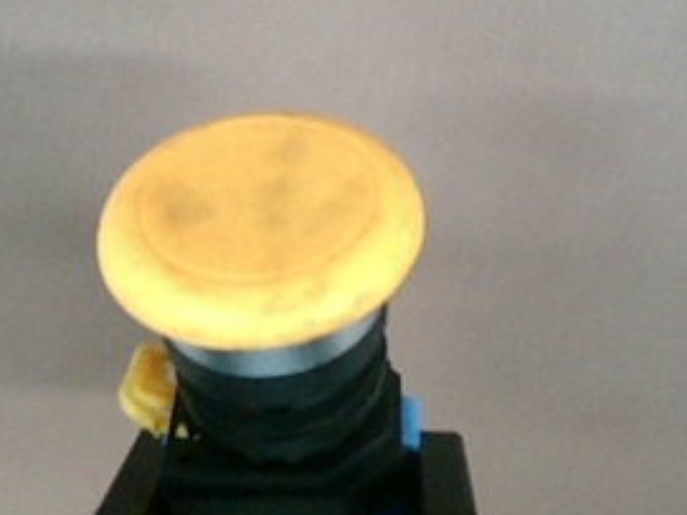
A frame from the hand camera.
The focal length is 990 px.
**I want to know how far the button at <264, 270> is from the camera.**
11 cm.

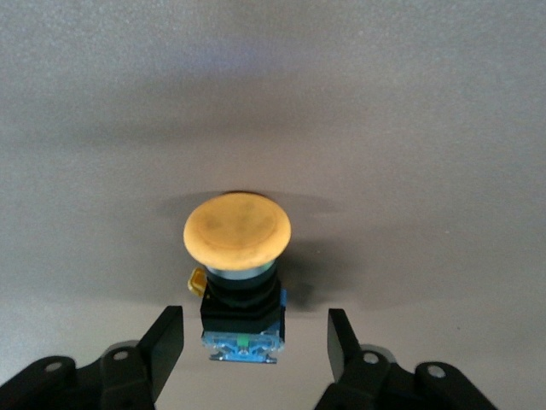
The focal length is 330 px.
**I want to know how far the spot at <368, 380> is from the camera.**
10 cm.

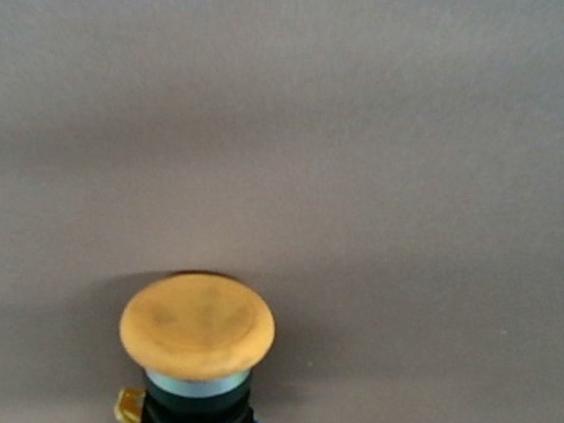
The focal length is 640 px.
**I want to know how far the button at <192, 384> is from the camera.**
15 cm.

